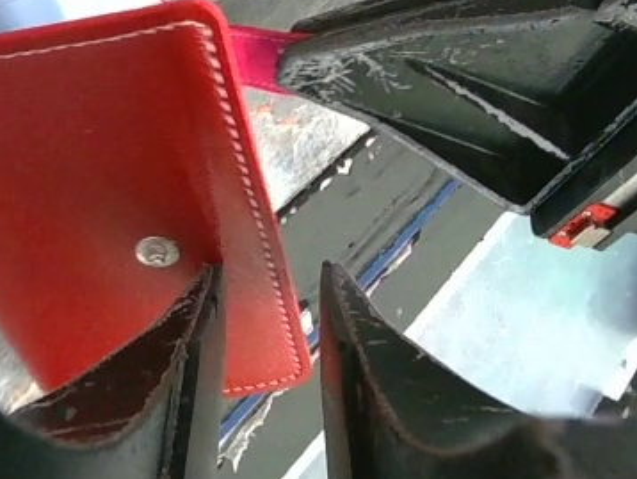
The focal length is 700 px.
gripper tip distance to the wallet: 5.1 centimetres.
